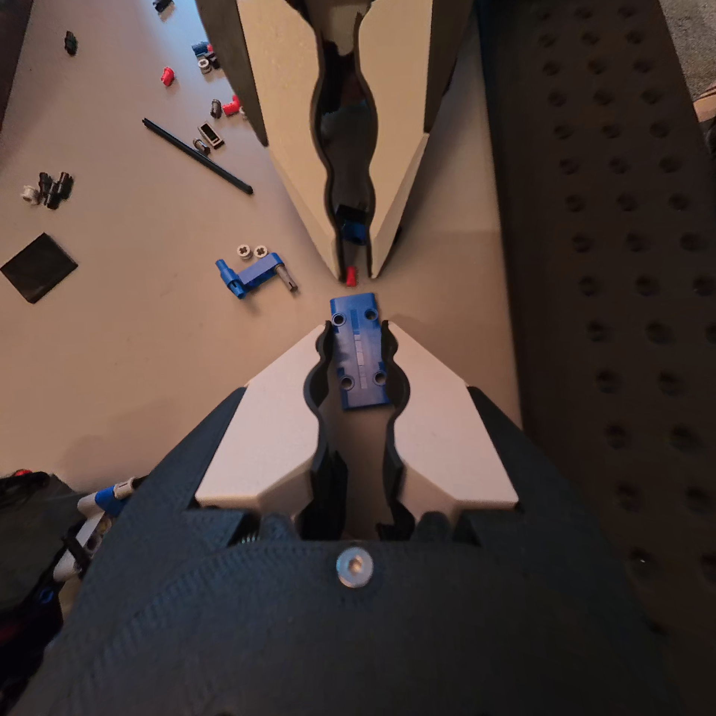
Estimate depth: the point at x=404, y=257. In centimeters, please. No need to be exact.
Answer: Around 16 cm.
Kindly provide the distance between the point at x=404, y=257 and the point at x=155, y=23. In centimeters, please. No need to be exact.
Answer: Looks like 26 cm.
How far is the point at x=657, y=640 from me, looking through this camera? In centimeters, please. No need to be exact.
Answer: The camera is 10 cm from the point at x=657, y=640.
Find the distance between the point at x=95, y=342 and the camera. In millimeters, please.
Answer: The camera is 161 mm from the point at x=95, y=342.
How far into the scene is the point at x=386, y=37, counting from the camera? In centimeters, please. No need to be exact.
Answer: That's 10 cm.
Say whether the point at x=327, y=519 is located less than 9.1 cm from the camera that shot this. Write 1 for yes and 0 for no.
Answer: 0
